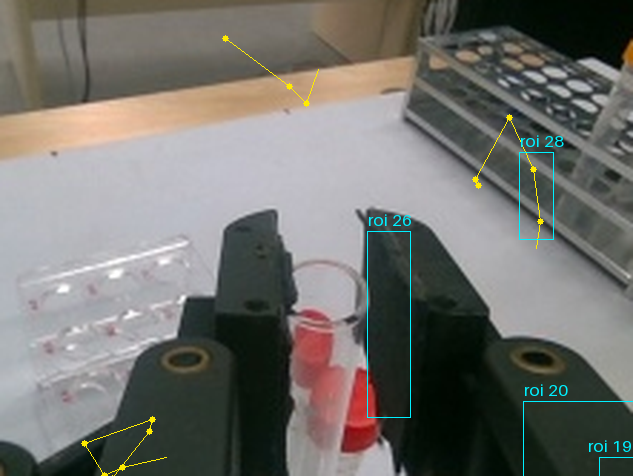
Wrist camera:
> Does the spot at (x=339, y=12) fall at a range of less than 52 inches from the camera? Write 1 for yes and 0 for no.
0
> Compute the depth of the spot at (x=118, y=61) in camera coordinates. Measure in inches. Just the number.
81.0
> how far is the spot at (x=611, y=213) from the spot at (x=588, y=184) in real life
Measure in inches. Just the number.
1.0
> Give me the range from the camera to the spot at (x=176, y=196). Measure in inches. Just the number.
16.8
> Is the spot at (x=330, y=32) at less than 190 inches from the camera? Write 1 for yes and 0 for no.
1
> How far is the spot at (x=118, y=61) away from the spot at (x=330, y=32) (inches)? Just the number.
31.6
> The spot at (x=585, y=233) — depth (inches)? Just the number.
16.9
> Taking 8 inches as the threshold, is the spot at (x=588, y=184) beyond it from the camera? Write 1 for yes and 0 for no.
1
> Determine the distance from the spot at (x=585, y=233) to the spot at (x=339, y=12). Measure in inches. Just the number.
79.8
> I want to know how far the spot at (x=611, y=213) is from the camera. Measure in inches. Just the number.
16.0
